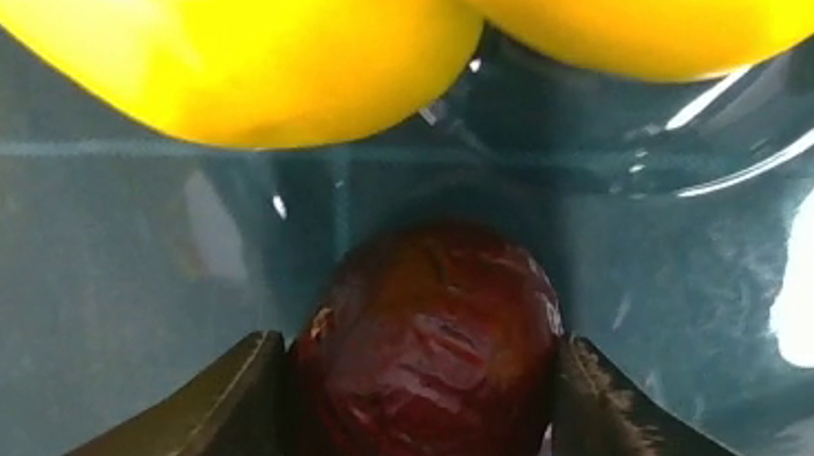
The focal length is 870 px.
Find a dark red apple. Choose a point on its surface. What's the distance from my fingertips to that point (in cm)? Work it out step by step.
Where the fingertips would meet: pixel (417, 352), depth: about 14.9 cm
Dark red apple: pixel (422, 360), depth: about 12.6 cm
Forward = object depth - fingertip depth = 12.6 - 14.9 = -2.3 cm
Right of the fingertips: about 0.1 cm
Down from the fingertips: about -0.2 cm
Total distance = sqrt(forward^2 + right^2 + down^2) = sqrt((-2.3)^2 + 0.1^2 + (-0.2)^2) = 2.3 cm
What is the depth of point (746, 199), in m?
0.161
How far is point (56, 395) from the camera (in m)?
0.190
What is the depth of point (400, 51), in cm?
12.0
